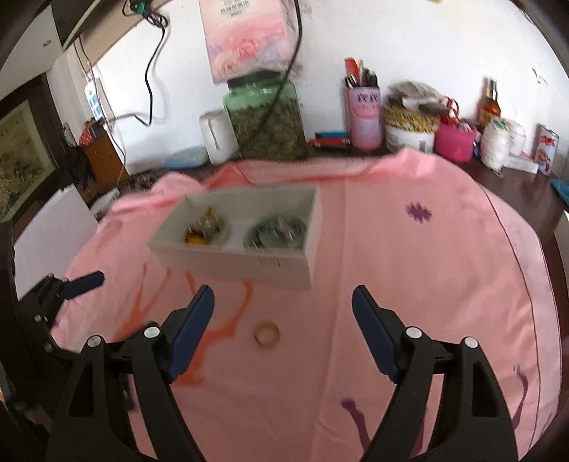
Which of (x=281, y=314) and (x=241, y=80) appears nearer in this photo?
(x=281, y=314)

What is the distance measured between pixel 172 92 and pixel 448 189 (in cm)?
59.3

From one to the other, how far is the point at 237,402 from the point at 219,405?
0.015 m

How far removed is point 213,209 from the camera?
0.283 metres

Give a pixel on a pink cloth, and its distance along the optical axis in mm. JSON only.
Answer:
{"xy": [409, 277], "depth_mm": 172}

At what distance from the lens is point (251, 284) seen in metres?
0.208

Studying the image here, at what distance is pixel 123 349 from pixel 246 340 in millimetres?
119

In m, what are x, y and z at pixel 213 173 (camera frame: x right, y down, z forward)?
(-0.111, -0.095, 0.332)

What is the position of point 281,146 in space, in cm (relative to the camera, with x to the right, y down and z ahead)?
(-0.1, -13.3, 32.1)

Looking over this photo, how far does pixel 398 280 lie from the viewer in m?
0.174

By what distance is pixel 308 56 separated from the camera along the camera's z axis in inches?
12.14

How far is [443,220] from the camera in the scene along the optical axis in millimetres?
206

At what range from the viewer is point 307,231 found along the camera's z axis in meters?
0.177

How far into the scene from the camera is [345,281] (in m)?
0.187

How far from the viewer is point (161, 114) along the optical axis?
17.57 inches

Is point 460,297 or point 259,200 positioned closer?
point 460,297

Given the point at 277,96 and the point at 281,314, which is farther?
the point at 277,96

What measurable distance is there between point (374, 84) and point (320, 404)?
0.425 metres
